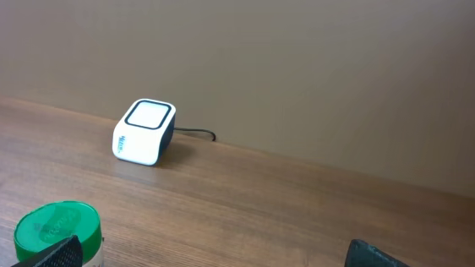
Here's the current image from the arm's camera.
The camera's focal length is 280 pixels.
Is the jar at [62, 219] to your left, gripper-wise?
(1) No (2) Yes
2
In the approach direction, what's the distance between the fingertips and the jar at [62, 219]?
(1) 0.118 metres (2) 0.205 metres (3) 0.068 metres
1
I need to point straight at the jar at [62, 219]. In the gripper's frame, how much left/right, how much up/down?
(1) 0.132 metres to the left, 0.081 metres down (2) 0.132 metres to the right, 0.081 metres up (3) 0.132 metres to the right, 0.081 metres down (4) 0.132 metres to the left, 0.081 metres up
1
